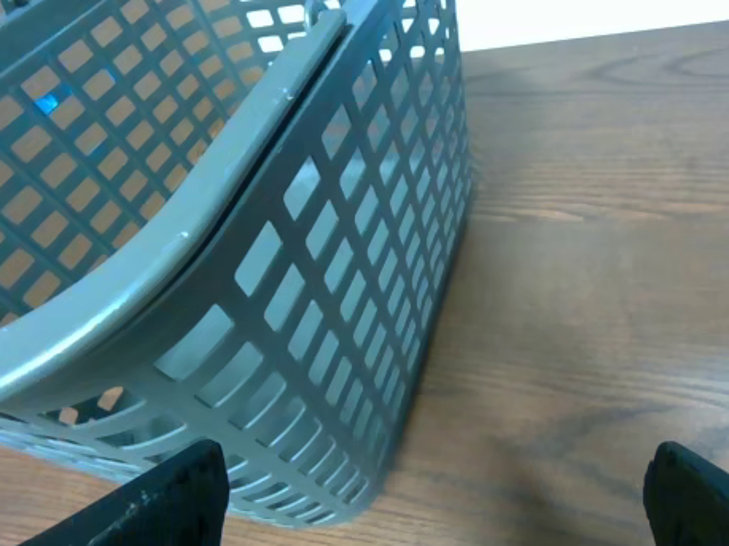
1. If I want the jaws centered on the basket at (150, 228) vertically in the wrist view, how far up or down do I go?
You need 29mm up.
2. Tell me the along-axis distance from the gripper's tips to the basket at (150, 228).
The basket at (150, 228) is 51mm ahead.
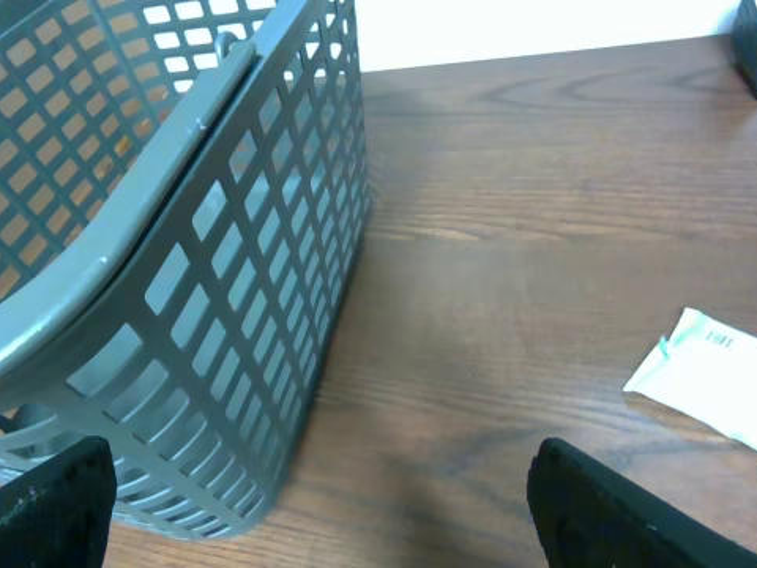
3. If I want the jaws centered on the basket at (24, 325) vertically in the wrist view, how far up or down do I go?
You need 11mm up.
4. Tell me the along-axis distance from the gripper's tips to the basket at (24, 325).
The basket at (24, 325) is 32mm ahead.
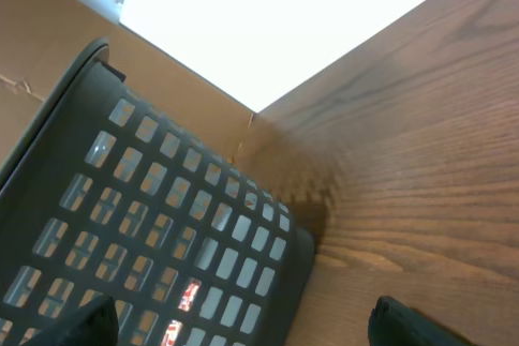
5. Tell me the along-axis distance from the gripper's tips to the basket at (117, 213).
The basket at (117, 213) is 156mm ahead.
